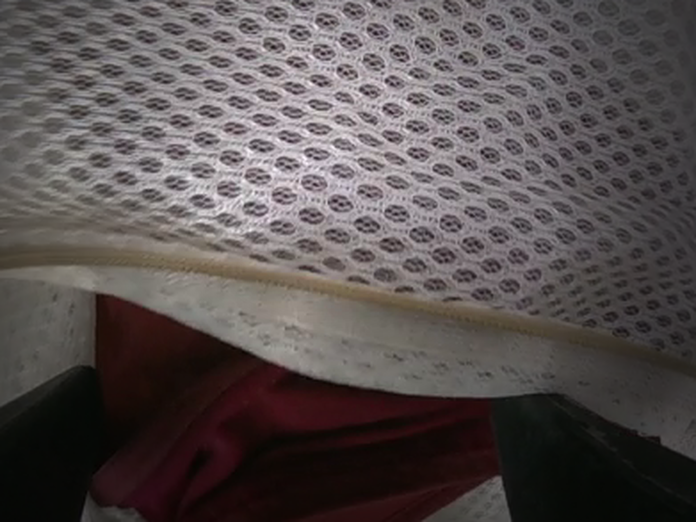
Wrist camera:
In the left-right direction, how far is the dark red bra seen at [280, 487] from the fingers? 0.003 m to the left.
